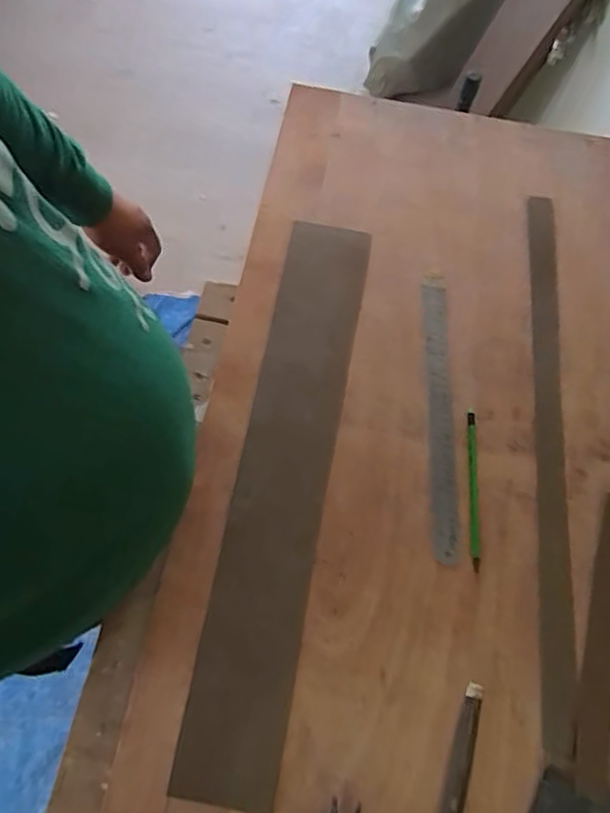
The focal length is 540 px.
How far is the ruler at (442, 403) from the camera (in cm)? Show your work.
Opposite edges: (432, 277), (445, 564)
Physical size parallel to the image plane ≈ 32.3 cm
Apparent size = sqrt((445 - 432)^2 + (564 - 277)^2) = 287 px
Distance = focal length * physical size / apparent size = 540 * 32.3 / 287 = 60.8 cm
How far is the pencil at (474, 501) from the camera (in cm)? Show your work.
Opposite edges: (471, 412), (475, 570)
Physical size parallel to the image plane ≈ 17.0 cm
Apparent size = sqrt((475 - 471)^2 + (570 - 412)^2) = 158 px
Distance = focal length * physical size / apparent size = 540 * 17.0 / 158 = 58.1 cm
